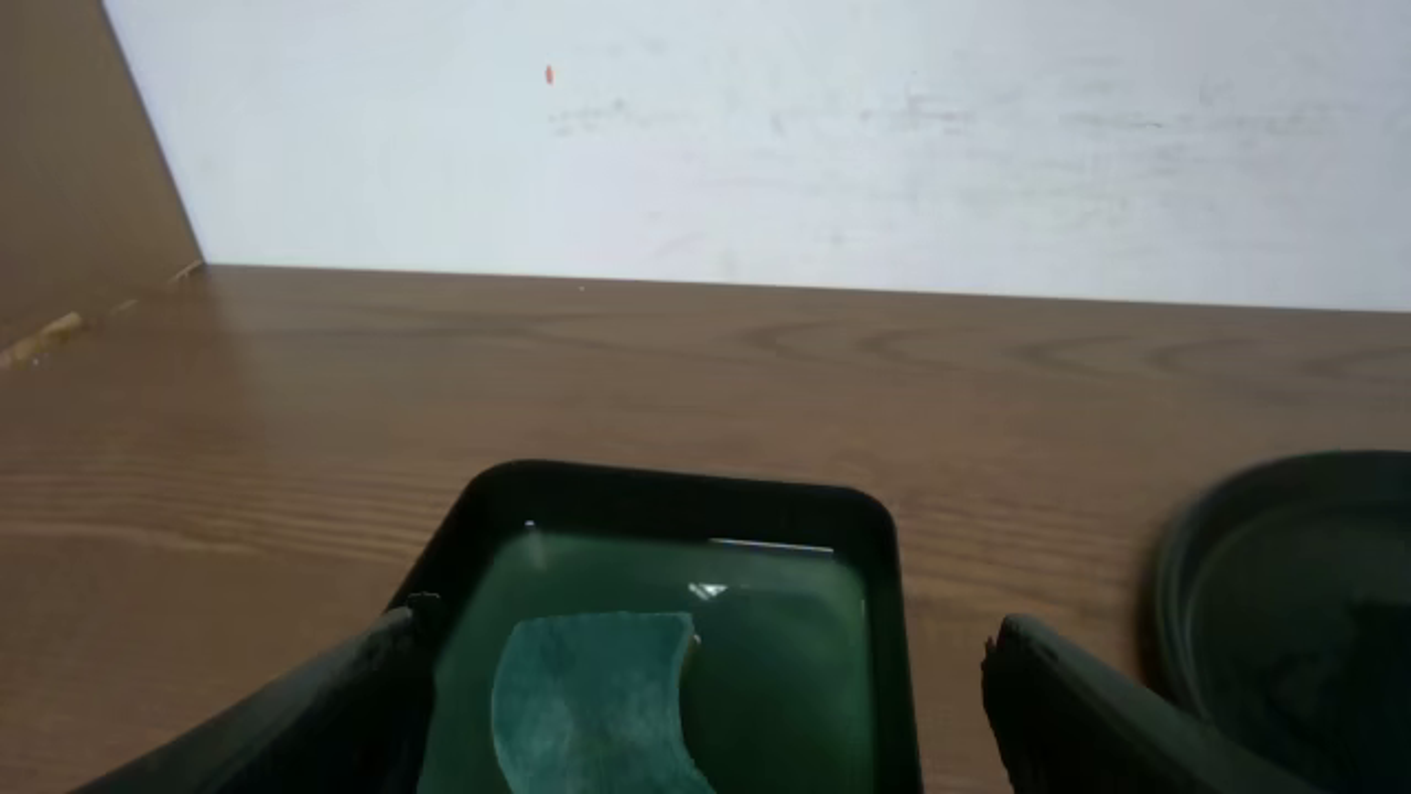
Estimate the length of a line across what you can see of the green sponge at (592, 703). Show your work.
Real size ≈ 6.2 cm
Edge pixels: (492, 703), (677, 703)
Size in the image = 677 − 492 = 185 px
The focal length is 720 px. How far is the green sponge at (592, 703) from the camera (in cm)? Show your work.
Distance = focal length × real size ÷ size in the image = 720 × 6.2 ÷ 185 = 24.1 cm
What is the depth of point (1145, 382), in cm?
47.3
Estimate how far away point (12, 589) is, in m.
0.32
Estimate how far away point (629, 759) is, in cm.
22.2
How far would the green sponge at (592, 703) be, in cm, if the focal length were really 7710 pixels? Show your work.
Distance = focal length × real size ÷ size in the image = 7710 × 6.2 ÷ 185 = 258.4 cm
